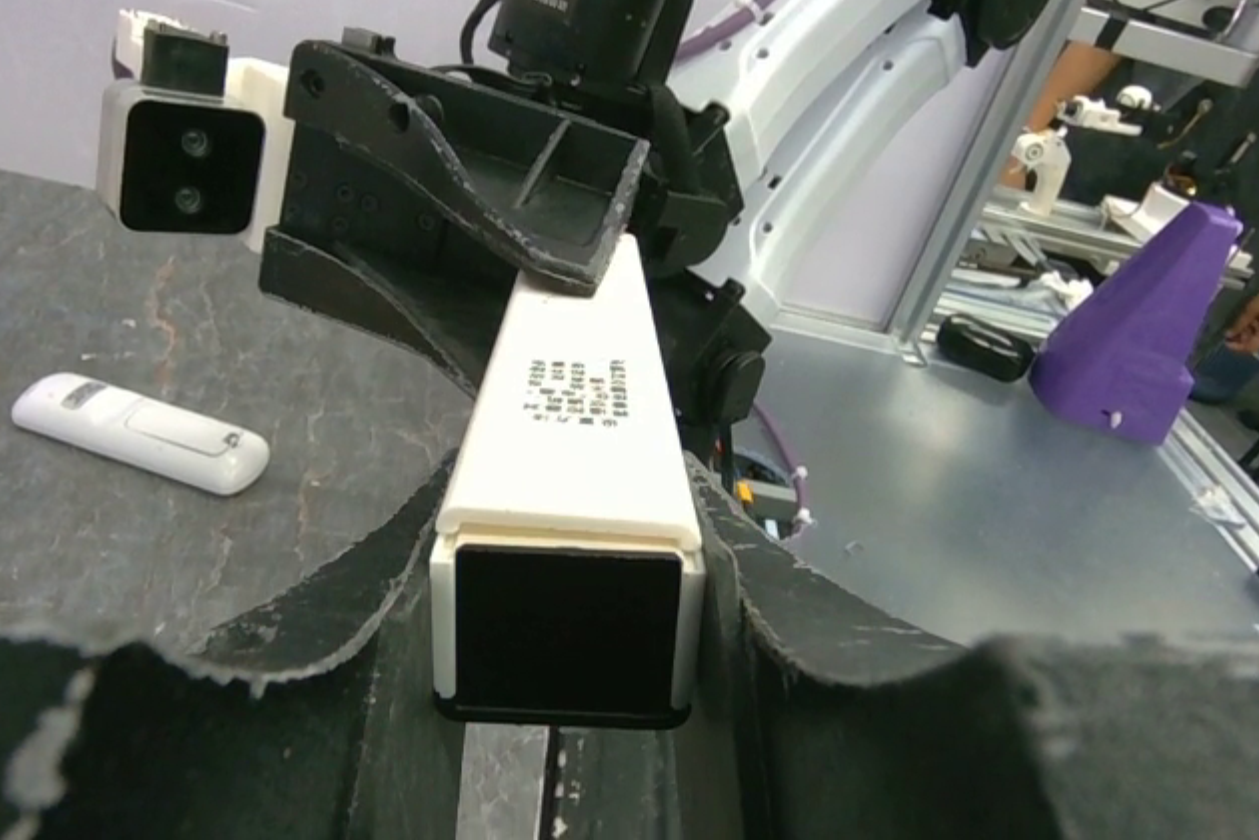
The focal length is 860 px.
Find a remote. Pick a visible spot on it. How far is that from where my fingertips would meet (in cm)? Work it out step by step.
Where the fingertips would meet: pixel (570, 474), depth ≈ 14.9 cm
Remote: pixel (72, 409), depth ≈ 48.4 cm
Forward = object depth - fingertip depth = 48.4 - 14.9 = 33.5 cm
Right of the fingertips ≈ -28.6 cm
Down from the fingertips ≈ 0.8 cm
Distance = √(forward² + right² + down²) = √(33.5² + (-28.6)² + 0.8²) = 44.1 cm
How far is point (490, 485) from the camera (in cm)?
9.8
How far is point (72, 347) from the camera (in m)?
0.560
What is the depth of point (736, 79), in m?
0.384
